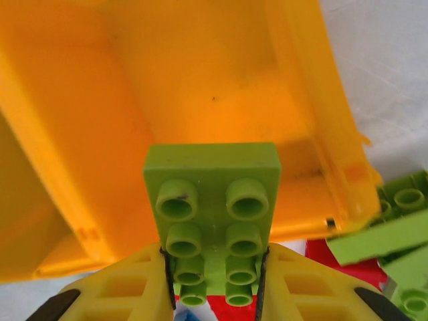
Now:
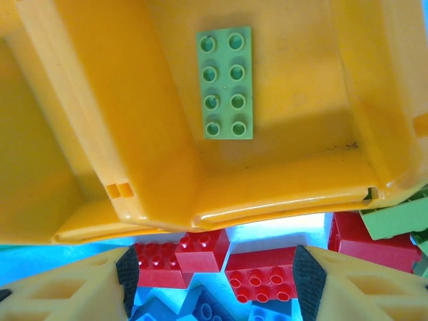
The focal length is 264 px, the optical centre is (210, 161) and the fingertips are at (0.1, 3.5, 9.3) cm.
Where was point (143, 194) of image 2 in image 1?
[108, 237]
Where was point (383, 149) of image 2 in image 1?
[335, 183]
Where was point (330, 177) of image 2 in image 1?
[294, 207]
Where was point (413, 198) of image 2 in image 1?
[373, 225]
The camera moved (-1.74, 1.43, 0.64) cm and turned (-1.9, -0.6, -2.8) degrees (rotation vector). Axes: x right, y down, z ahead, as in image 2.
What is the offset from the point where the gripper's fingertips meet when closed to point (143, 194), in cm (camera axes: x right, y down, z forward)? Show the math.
In image 1: (108, 237)
Lens distortion: small
With the camera's turn undone = (108, 237) rotated by (1.9, 0.6, 2.8) degrees = (109, 222)
Parallax in x = 109 - 143 = -34 px
Pixels from centre = 109 - 210 = -101 px
Depth = (focal length * move right - pixels from centre * move ahead) / parallax = (264 * (-1.74) - (-101) * 0.64) / (-34) = (-459.36 - (-64.64)) / (-34) = -394.72 / (-34) = 11.6 cm
Right of the camera = (x - centre x) * depth / focal length = (143 - 210) * 11.6 / 264 = -2.9 cm
Down from the camera = (y - centre y) * depth / focal length = (194 - 161) * 11.6 / 264 = 1.4 cm
From the fingertips = (right, down, depth) - fingertips = (-2.9, 1.4, 11.6) - (0.1, 3.5, 9.3) = (-3.0, -2.1, 2.3) cm
Between the fingers? no
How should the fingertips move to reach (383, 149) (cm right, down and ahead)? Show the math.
In image 1: (335, 183)
Lens distortion: small
With the camera's turn undone = (335, 183) rotated by (1.9, 0.6, 2.8) degrees = (337, 180)
Parallax in x = 337 - 383 = -46 px
Pixels from centre = 337 - 210 = 127 px
Depth = (focal length * move right - pixels from centre * move ahead) / parallax = (264 * (-1.74) - 127 * 0.64) / (-46) = (-459.36 - 81.28) / (-46) = -540.64 / (-46) = 11.8 cm
Right of the camera = (x - centre x) * depth / focal length = (383 - 210) * 11.8 / 264 = 7.7 cm
Down from the camera = (y - centre y) * depth / focal length = (149 - 161) * 11.8 / 264 = -0.5 cm
From the fingertips = (right, down, depth) - fingertips = (7.7, -0.5, 11.8) - (0.1, 3.5, 9.3) = (7.6, -4.0, 2.5) cm
Between the fingers? no
